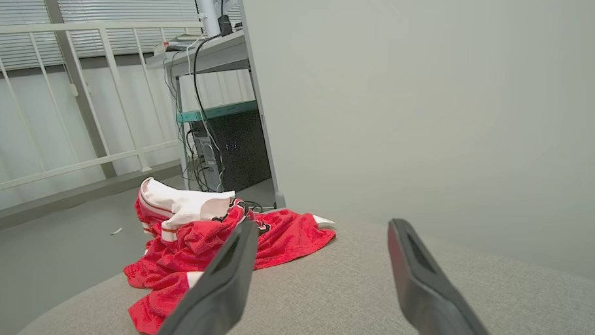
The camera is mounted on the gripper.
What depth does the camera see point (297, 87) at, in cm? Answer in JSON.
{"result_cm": 92.2}

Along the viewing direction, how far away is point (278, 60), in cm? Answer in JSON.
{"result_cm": 94.7}

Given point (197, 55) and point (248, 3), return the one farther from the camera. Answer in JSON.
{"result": "point (197, 55)"}

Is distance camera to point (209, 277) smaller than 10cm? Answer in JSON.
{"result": true}

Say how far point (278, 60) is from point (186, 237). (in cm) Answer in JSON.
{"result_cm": 69.7}

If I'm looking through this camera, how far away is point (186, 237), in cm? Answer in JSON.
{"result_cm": 37.4}

